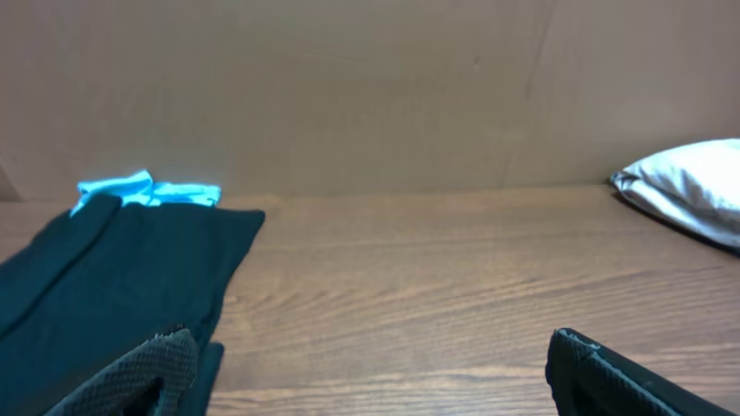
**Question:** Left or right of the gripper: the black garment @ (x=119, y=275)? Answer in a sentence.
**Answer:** To line up with the black garment @ (x=119, y=275), the gripper must shift left.

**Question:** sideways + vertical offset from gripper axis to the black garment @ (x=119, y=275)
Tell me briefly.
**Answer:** Go 0.289 m to the left and 0.185 m down.

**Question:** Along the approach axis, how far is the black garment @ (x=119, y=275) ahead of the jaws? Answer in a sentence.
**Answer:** The along-axis distance from the fingertips to the black garment @ (x=119, y=275) works out to 0.279 m.

